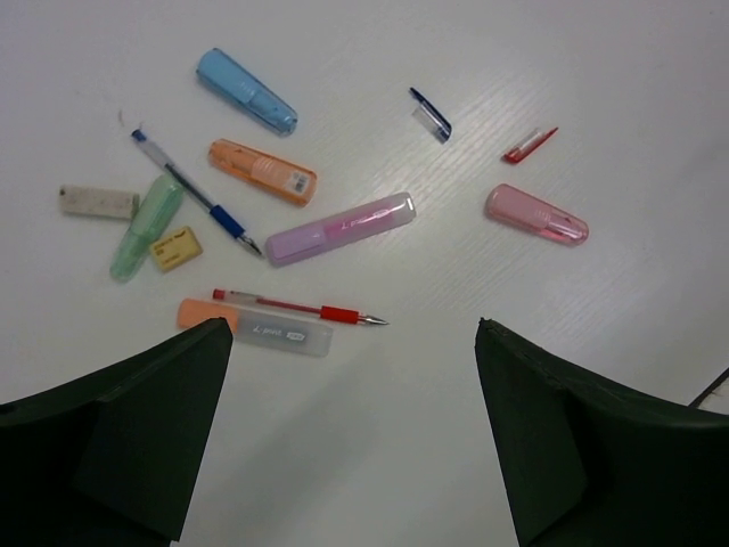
> If you traced a finger across the picture starting from its left side, would it hit the orange marker near (x=267, y=171) after the blue marker near (x=150, y=148)?
A. no
B. yes
B. yes
> If the image were flipped horizontally, which would be further left, the blue marker near (x=150, y=148) or the pink marker near (x=310, y=239)?
A. the blue marker
B. the pink marker
B. the pink marker
> If the gripper must avoid moving toward the red pen near (x=244, y=299), should it shift right or left in the camera image?
A. left
B. right
B. right
> If this photo were mirrored horizontally, on which side of the orange marker near (x=267, y=171) would the gripper appear, left or right?
A. left
B. right
A. left
